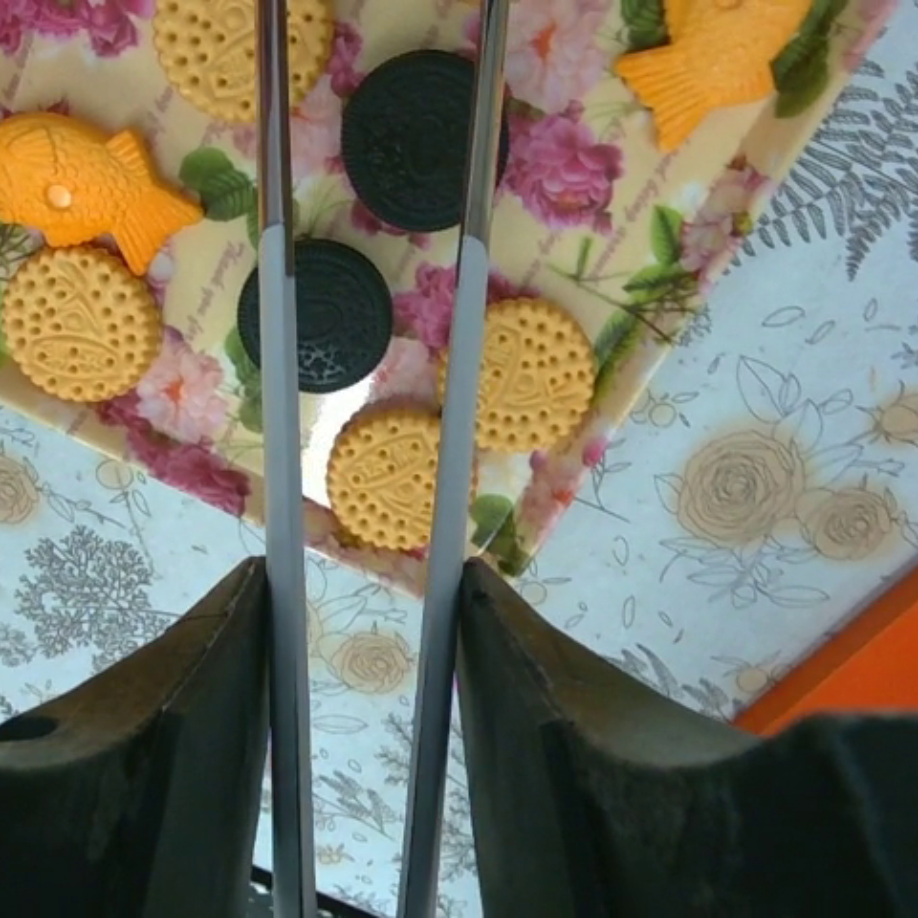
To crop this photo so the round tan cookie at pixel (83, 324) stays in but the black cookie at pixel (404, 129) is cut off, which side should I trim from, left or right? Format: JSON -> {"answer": "right"}
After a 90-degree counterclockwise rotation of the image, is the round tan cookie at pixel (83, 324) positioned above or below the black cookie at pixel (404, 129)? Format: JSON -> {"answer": "below"}
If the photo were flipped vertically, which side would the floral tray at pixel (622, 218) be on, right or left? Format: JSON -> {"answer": "right"}
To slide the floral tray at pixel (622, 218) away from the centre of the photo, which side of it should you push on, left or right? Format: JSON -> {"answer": "left"}
